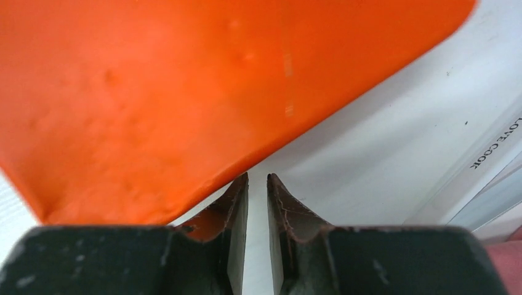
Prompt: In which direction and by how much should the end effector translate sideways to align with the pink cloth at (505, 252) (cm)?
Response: 14.9 cm to the right.

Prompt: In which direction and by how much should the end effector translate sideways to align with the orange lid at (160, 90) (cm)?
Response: 3.2 cm to the left.

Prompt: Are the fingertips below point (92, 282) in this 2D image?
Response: No.

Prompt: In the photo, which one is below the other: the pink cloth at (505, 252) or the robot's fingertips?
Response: The pink cloth at (505, 252).

